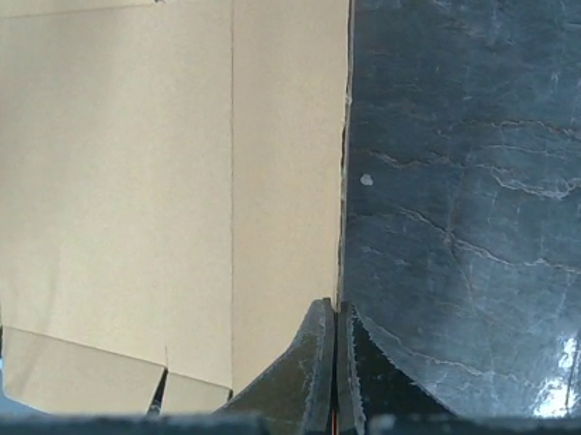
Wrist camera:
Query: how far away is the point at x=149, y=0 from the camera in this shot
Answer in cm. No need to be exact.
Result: Close to 37 cm.
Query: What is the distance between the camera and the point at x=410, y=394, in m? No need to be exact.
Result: Looks like 0.08 m.
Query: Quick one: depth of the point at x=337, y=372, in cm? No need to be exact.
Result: Close to 10 cm.
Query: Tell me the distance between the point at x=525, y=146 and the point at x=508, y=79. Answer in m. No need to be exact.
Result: It's about 0.03 m.
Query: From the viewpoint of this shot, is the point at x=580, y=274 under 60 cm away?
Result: yes
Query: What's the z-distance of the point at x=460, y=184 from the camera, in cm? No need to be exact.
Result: Looks like 29 cm.
